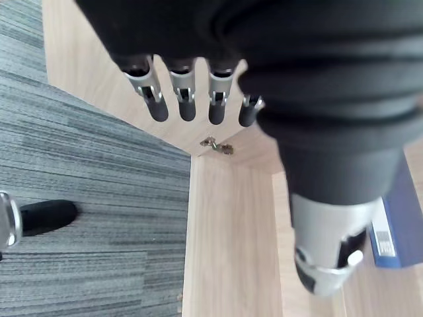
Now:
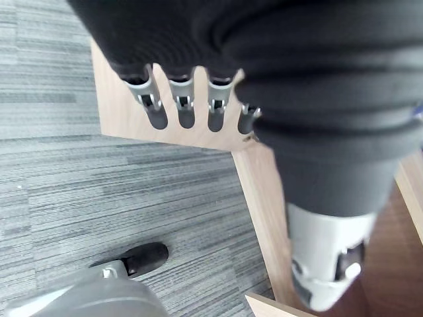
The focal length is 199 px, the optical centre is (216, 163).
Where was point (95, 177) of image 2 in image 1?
[21, 124]
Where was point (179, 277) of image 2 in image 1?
[71, 265]
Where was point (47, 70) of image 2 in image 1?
[28, 11]
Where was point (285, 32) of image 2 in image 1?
on the gripper
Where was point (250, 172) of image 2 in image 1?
[200, 180]
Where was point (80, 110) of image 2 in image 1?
[41, 56]
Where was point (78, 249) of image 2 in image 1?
out of view
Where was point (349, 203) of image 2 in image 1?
on the gripper
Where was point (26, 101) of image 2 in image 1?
out of view
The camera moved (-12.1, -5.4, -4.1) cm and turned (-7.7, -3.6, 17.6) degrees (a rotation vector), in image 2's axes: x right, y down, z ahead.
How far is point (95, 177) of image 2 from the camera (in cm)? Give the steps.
Same point in image 1: (21, 124)
Lens distortion: small
Corrected for the turn = (21, 124) rotated by (7.7, 3.6, -17.6) degrees = (35, 156)
Parallax in x = 35 − 95 = -60 px
Pixels from centre = 35 − 216 = -181 px
Depth = (focal length × move right − pixels from centre × move ahead) ÷ parallax = (199 × (-12.1) − (-181) × (-4.1)) ÷ (-60) = (-2407.9 − 742.1) ÷ (-60) = -3150 ÷ (-60) = 52.5 cm
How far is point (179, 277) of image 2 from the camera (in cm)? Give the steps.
Same point in image 1: (71, 265)
Lens distortion: small
Corrected for the turn = (71, 265) rotated by (7.7, 3.6, -17.6) degrees = (127, 263)
Parallax in x = 127 − 179 = -52 px
Pixels from centre = 127 − 216 = -89 px
Depth = (focal length × move right − pixels from centre × move ahead) ÷ parallax = (199 × (-12.1) − (-89) × (-4.1)) ÷ (-52) = (-2407.9 − 364.9) ÷ (-52) = -2772.8 ÷ (-52) = 53.3 cm
